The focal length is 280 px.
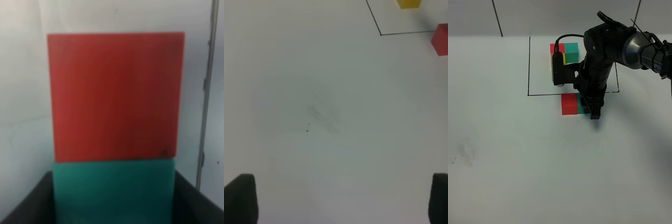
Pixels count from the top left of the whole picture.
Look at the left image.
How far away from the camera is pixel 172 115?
3.67 inches

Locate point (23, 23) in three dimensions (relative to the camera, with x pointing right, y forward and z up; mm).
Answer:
(-34, 110, 34)

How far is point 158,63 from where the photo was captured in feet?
0.288

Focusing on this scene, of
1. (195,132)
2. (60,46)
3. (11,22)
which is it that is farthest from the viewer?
(195,132)

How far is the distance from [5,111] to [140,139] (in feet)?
0.197

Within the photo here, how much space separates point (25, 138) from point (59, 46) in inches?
2.18

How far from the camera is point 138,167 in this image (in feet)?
0.311

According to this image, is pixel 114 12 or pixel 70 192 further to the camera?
pixel 114 12

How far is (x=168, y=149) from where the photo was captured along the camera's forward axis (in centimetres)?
9.6

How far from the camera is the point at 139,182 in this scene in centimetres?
9.6

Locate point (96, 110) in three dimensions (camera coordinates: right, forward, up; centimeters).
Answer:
(-0.5, 8.7, 0.1)

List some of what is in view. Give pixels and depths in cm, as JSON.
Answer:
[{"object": "small teal cube", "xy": [112, 191], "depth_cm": 9.5}, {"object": "small red cube", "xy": [113, 93], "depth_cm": 8.7}]

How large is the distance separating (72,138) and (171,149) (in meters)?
0.033

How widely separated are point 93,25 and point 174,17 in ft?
0.110

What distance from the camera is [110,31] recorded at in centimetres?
11.7

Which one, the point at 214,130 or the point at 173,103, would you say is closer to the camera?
the point at 173,103

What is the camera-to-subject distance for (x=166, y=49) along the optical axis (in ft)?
0.286

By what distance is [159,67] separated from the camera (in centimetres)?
8.8
